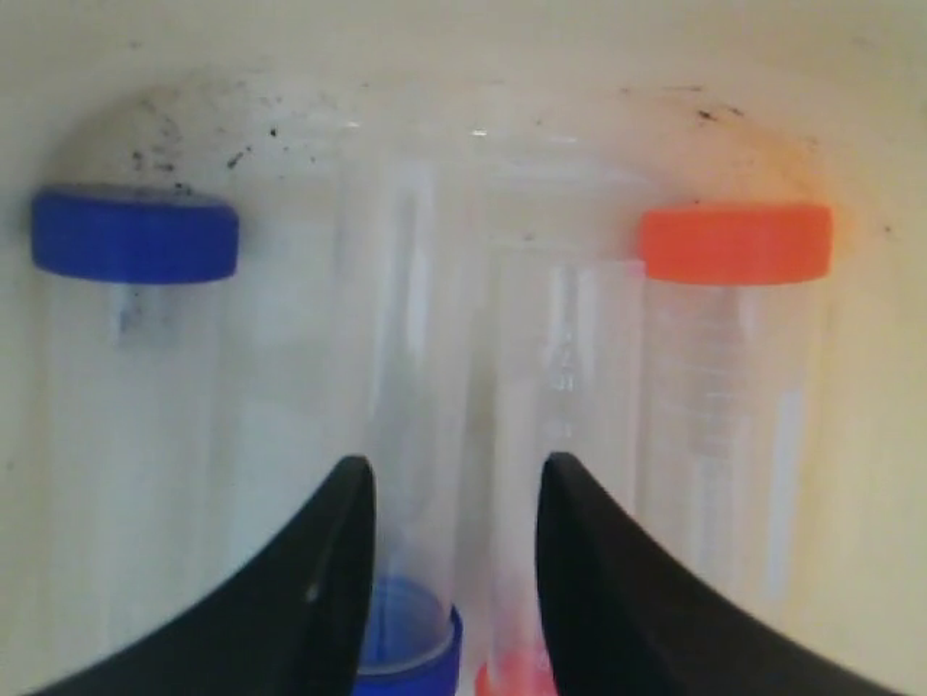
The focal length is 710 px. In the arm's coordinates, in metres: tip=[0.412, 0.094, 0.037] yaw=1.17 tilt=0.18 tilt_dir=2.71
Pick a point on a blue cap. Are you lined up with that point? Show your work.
Blue cap: pixel (94, 232)
Where the gripper would land: (455, 440)
Error right in the picture ≈ -0.065 m
Error up in the picture ≈ 0.042 m
Picture right, in the arm's axes = (cos(yaw), sin(yaw)) = (cos(1.17), sin(1.17)) = (0.390, 0.921)
Picture up, in the arm's axes = (-sin(yaw), cos(yaw)) = (-0.921, 0.390)
Move = error right * picture right + error up * picture up = -0.065 * (0.390, 0.921) + 0.042 * (-0.921, 0.390) = (-0.064, -0.043) m
Goal = tip + move = (0.412, 0.094) + (-0.064, -0.043) = (0.348, 0.051) m
Distance to move = sqrt((-0.064)^2 + (-0.043)^2) = 0.077 m
Lined up (within 0.02 m)? 0.077 >= 0.02, so no
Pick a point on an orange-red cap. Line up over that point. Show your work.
Orange-red cap: pixel (700, 245)
Where the gripper would land: (455, 440)
Error right in the picture ≈ 0.045 m
Error up in the picture ≈ 0.043 m
Picture right, in the arm's axes = (cos(yaw), sin(yaw)) = (cos(1.17), sin(1.17)) = (0.390, 0.921)
Picture up, in the arm's axes = (-sin(yaw), cos(yaw)) = (-0.921, 0.390)
Move = error right * picture right + error up * picture up = 0.045 * (0.390, 0.921) + 0.043 * (-0.921, 0.390) = (-0.022, 0.058) m
Goal = tip + move = (0.412, 0.094) + (-0.022, 0.058) = (0.390, 0.152) m
Distance to move = sqrt((-0.022)^2 + 0.058^2) = 0.062 m
Lined up to begin with (within 0.02 m)? 0.062 >= 0.02, so no
